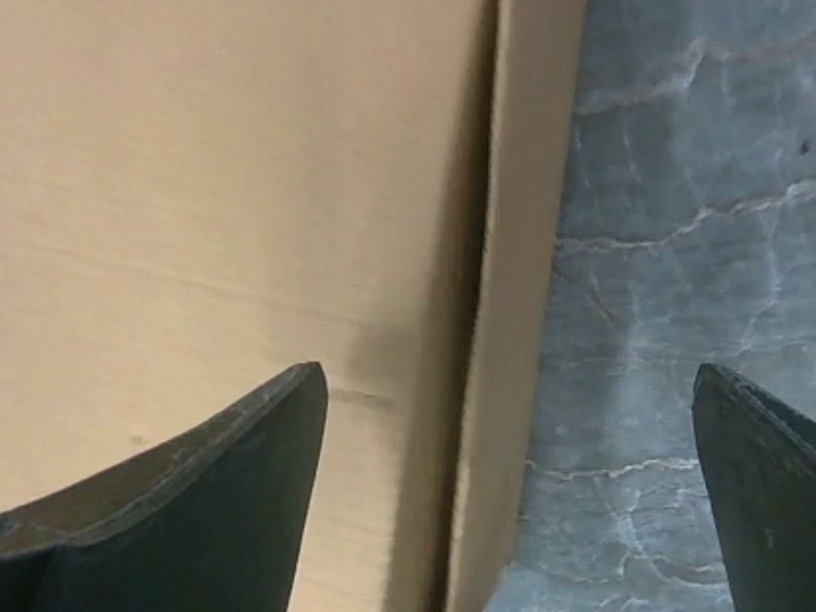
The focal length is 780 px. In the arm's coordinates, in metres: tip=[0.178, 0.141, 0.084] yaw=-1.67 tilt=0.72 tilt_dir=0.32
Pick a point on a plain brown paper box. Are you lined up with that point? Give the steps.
Plain brown paper box: pixel (230, 121)
Where the gripper would land if it went straight down: (603, 284)
Offset right in the image ≈ -0.067 m
Offset up in the image ≈ 0.049 m
Image right, in the arm's axes = (cos(yaw), sin(yaw)) = (cos(-1.67), sin(-1.67)) = (-0.099, -0.995)
Image up, in the arm's axes = (-sin(yaw), cos(yaw)) = (0.995, -0.099)
Move = offset right · image right + offset up · image up = -0.067 · (-0.099, -0.995) + 0.049 · (0.995, -0.099) = (0.055, 0.062) m
Goal = tip + move = (0.178, 0.141) + (0.055, 0.062) = (0.233, 0.203) m
Distance to move = √(0.055² + 0.062²) = 0.083 m
Lined up (within 0.02 m)? 0.083 ≥ 0.02, so no
